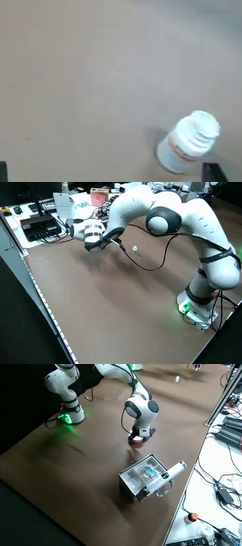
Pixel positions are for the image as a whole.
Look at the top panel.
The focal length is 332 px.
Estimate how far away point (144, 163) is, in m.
0.288
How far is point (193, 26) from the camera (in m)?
0.491
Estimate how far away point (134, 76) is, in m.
0.361
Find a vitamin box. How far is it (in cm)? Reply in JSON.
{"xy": [189, 142], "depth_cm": 26.9}
